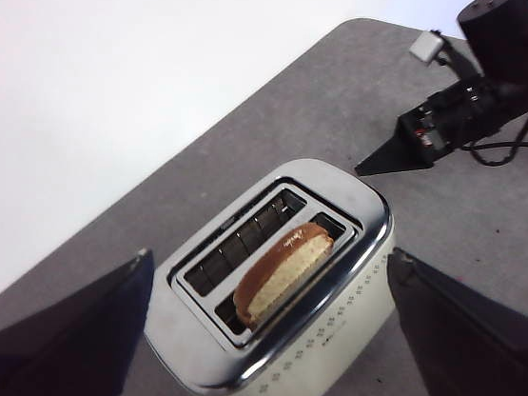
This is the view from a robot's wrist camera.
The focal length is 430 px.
Question: In order to align with the toaster seen at (286, 361), should the arm translate left or right?
Answer: right

Question: For alignment with the bread seen at (290, 261), is a rightward move of the end effector required?
Answer: yep

Question: How far is the toaster seen at (286, 361) from me, looking through this camera? (Unit: millimeters)
Answer: approx. 365 mm

